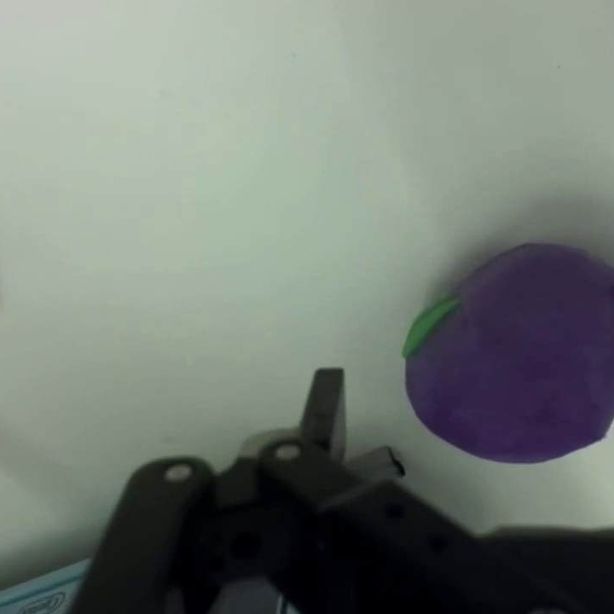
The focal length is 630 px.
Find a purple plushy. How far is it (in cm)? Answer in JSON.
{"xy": [520, 367], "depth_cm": 19.6}
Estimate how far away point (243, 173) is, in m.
0.22
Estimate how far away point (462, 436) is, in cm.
21.0
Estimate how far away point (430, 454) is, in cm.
28.3
